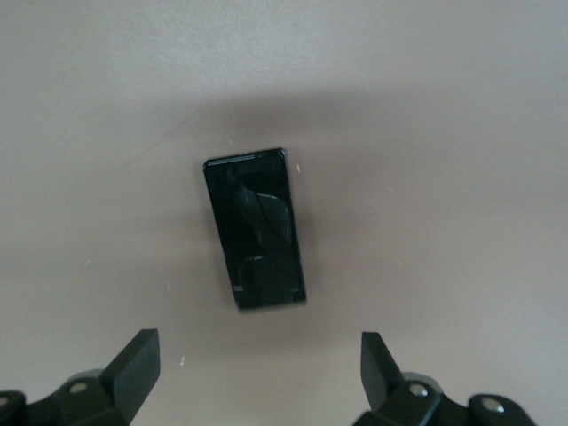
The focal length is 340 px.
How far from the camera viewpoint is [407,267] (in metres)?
0.356

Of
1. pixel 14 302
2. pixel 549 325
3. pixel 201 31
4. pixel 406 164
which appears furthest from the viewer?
pixel 549 325

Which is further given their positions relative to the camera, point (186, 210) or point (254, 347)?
point (254, 347)

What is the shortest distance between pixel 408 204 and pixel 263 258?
149mm

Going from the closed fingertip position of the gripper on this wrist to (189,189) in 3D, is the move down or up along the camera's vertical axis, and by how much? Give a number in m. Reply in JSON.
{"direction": "up", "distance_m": 0.082}

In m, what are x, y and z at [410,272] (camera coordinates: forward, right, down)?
(0.358, 0.130, 0.061)

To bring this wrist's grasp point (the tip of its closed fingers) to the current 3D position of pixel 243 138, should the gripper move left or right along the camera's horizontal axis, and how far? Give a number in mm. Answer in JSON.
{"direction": "left", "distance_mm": 26}

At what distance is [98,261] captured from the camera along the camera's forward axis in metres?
0.331

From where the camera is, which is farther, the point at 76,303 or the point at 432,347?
the point at 432,347

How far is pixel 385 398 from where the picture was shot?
10.9cm

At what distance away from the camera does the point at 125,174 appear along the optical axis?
11.94 inches

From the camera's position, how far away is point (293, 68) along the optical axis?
0.281 m

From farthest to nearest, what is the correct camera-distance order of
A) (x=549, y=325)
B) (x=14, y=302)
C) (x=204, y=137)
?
(x=549, y=325) > (x=14, y=302) > (x=204, y=137)

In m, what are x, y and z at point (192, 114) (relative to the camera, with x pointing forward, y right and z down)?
(0.289, -0.079, -0.084)

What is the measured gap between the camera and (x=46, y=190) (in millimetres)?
303

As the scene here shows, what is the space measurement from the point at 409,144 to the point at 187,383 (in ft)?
1.155

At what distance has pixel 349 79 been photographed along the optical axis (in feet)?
0.941

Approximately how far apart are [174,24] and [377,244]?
0.867 feet

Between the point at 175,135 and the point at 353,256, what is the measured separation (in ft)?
0.672

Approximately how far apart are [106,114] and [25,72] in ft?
0.215

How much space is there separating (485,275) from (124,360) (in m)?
0.366

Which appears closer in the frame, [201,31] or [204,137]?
[201,31]

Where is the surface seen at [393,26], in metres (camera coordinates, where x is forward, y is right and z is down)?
(0.274, 0.086, -0.152)

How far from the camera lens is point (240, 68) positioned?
279 mm

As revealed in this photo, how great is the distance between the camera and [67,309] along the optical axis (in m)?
0.348

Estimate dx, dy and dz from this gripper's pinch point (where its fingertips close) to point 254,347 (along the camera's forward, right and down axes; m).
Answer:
(0.216, -0.025, 0.088)

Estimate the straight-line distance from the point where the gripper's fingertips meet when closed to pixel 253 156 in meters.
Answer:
0.169
